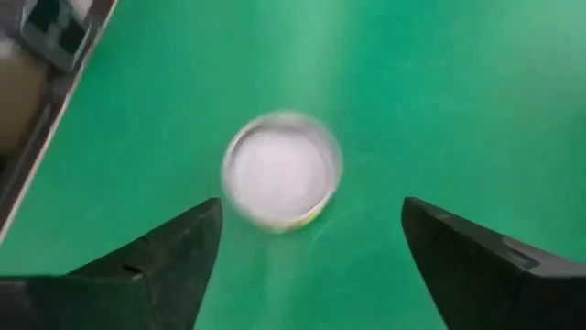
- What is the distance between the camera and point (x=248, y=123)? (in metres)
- 0.215 m
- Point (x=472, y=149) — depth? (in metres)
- 0.201 m
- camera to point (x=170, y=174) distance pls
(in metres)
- 0.202 m
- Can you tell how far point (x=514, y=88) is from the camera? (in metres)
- 0.218 m
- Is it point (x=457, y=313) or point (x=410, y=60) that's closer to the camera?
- point (x=457, y=313)
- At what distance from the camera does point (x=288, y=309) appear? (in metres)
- 0.168 m
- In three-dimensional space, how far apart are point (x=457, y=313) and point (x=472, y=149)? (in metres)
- 0.154 m
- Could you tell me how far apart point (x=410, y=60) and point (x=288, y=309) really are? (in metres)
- 0.200 m
